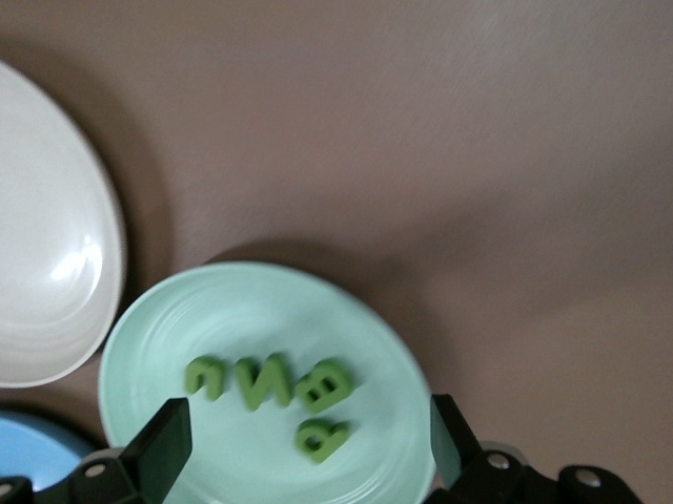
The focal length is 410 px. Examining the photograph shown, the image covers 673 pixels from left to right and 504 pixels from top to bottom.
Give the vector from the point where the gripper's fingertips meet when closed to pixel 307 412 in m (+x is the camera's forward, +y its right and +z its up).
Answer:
(0.084, -0.008, -0.037)

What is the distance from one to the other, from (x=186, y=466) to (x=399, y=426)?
0.489 ft

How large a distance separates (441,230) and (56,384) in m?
0.286

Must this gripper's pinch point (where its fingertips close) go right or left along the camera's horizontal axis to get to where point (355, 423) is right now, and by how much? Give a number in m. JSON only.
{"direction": "right", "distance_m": 0.021}

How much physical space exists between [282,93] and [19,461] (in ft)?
1.112

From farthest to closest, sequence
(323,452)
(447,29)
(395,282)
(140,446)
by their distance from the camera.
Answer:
(323,452)
(395,282)
(447,29)
(140,446)

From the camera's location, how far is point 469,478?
0.097 metres

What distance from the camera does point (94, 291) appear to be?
0.249 meters

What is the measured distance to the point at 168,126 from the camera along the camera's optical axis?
0.725 feet

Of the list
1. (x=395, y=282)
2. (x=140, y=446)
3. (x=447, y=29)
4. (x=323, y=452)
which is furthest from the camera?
(x=323, y=452)

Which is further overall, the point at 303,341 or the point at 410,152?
the point at 303,341

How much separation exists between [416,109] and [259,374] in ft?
0.575

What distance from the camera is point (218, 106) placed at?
0.213 metres

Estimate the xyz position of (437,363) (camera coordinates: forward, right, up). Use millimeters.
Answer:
(230, 56, -62)

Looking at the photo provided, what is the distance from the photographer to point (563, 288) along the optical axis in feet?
0.678

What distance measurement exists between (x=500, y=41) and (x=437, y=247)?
10.0cm

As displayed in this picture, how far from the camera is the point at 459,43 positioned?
186 mm

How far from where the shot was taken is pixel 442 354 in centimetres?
22.8

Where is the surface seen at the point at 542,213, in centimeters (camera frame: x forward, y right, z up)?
(19.9, 10.0, 2.0)

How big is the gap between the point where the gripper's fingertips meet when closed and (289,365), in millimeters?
81

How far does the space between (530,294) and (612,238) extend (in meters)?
0.046

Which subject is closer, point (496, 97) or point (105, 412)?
point (496, 97)

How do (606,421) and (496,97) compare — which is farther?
(606,421)

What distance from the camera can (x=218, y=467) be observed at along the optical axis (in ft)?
0.884

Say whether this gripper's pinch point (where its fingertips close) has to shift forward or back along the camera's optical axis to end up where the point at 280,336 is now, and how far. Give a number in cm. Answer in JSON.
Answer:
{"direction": "forward", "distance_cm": 7.4}

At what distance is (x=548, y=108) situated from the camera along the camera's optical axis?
18.7 cm

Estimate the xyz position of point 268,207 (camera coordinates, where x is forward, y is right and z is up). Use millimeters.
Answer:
(223, -38, 25)
